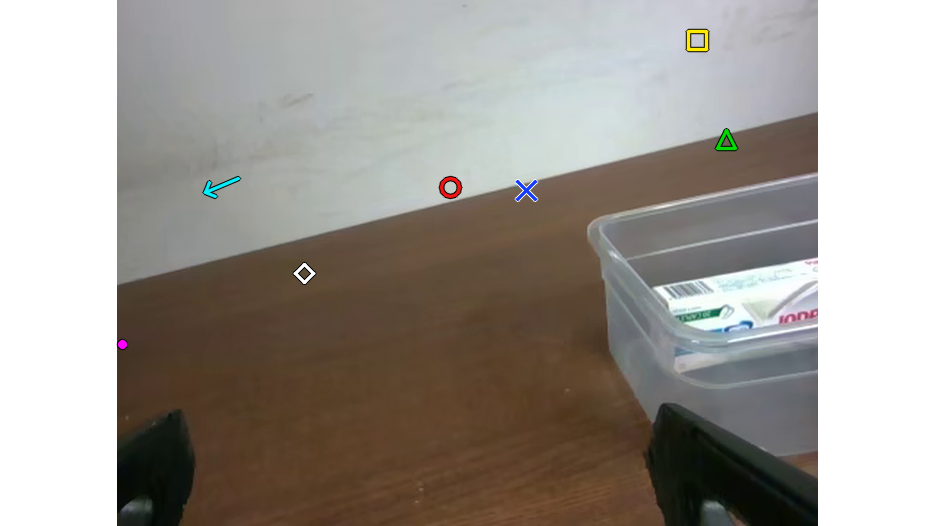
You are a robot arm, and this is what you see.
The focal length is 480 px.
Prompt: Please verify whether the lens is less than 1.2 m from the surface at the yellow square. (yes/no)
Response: Yes

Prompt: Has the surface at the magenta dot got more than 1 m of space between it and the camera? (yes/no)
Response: No

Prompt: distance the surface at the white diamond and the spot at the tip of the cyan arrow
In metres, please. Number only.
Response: 0.169

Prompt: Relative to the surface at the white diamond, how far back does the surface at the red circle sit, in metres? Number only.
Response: 0.101

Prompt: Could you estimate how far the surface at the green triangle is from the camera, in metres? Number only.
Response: 0.668

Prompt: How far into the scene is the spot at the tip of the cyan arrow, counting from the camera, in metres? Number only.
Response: 0.549

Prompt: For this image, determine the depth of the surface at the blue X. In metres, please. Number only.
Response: 0.624

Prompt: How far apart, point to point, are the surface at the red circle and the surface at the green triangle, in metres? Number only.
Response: 0.380

